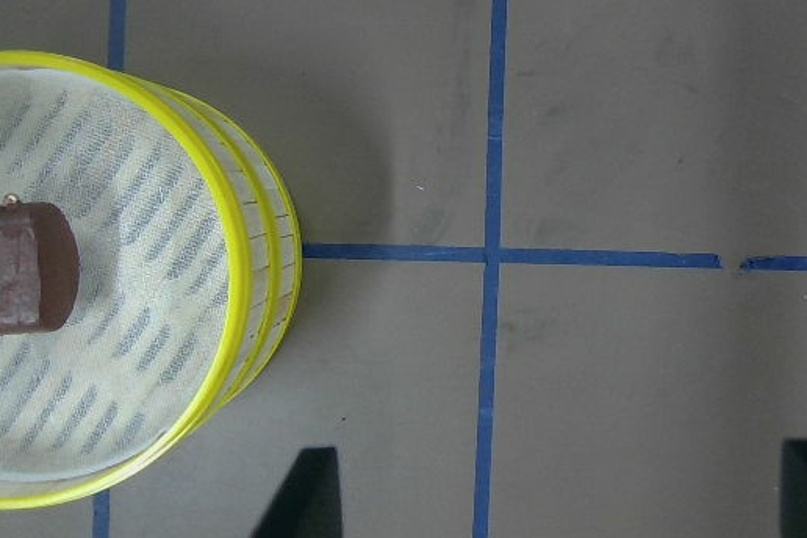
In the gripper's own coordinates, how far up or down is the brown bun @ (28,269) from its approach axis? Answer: 6 mm up
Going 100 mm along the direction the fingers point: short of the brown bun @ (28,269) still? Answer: Yep
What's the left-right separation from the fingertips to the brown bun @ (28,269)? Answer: 232 mm left
